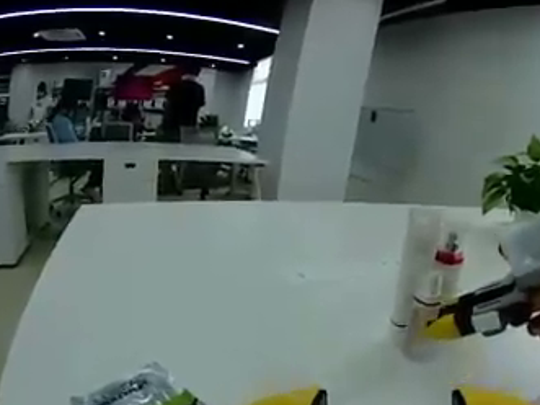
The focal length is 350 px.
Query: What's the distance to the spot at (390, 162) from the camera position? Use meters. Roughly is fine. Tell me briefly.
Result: About 3.5 m from the camera.
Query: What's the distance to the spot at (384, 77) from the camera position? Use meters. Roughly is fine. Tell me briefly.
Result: About 3.7 m from the camera.
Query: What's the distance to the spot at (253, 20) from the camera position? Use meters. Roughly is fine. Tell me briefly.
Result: About 4.6 m from the camera.
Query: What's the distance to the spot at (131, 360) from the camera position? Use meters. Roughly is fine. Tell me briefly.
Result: About 0.3 m from the camera.
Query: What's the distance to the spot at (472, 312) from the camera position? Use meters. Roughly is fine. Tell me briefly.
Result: About 0.3 m from the camera.
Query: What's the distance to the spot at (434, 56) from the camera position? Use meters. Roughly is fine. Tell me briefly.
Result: About 3.0 m from the camera.
